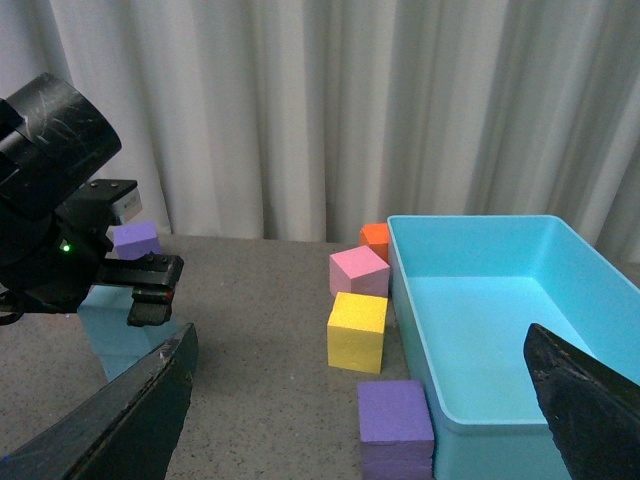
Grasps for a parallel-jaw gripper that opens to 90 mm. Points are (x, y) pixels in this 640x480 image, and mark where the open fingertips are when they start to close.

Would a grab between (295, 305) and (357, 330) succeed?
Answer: No

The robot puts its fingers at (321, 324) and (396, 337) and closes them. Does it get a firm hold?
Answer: Yes

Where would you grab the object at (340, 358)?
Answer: [[323, 326], [393, 337]]

